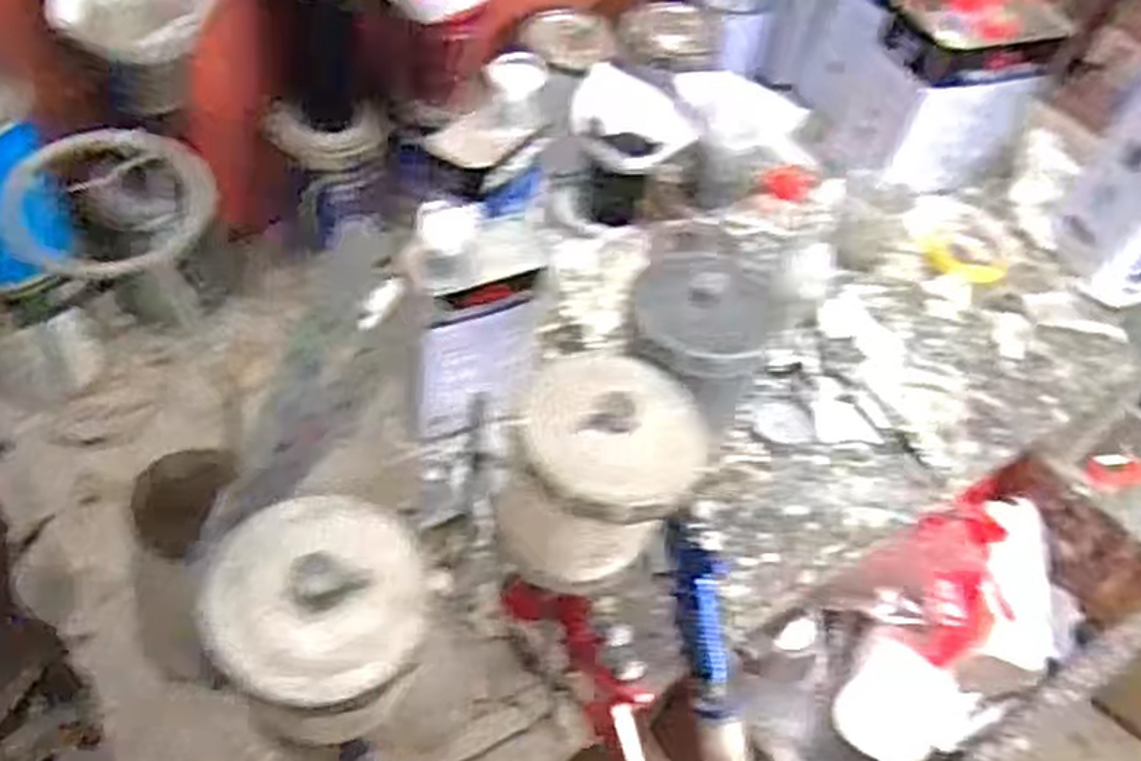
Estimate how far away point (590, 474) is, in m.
0.496
